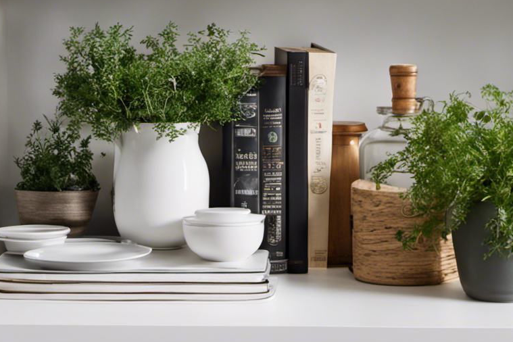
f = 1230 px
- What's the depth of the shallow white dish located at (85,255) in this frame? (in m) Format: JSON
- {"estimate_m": 1.96}
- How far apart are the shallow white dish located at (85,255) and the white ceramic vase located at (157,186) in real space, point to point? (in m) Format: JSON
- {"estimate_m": 0.16}
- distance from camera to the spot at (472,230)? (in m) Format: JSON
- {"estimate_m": 1.88}
